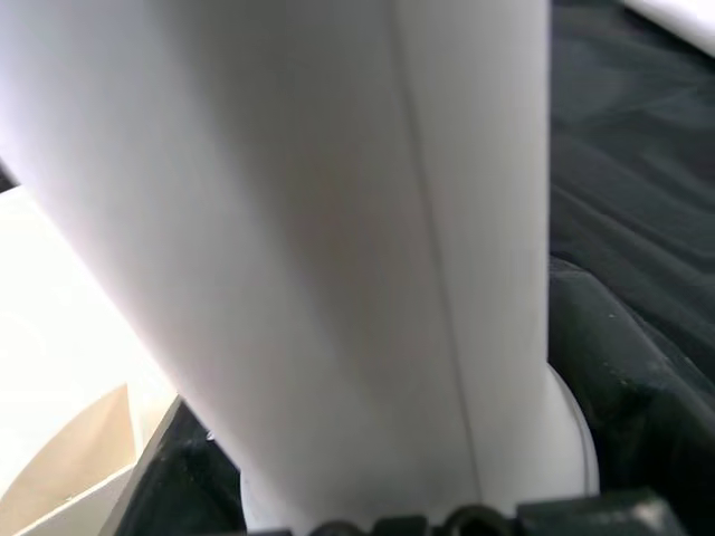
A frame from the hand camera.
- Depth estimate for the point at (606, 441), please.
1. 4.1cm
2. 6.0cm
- 2
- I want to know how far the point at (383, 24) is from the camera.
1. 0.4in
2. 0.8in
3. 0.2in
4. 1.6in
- 4
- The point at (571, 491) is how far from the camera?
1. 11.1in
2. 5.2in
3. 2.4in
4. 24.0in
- 3
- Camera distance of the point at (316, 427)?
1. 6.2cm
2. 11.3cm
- 1
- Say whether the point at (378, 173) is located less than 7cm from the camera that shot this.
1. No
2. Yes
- 2
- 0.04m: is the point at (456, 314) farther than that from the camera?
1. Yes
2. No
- 1
